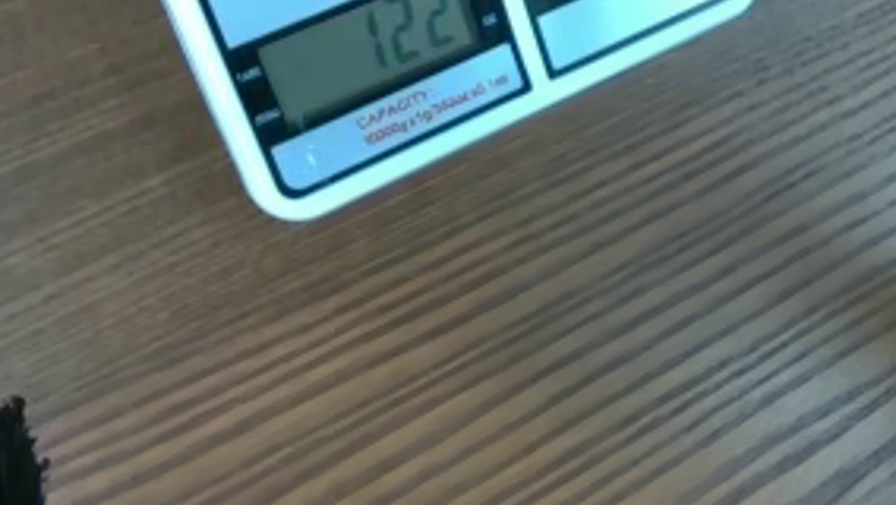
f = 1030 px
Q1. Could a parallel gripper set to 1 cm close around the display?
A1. No.

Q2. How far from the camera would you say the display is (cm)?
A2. About 24.0 cm.

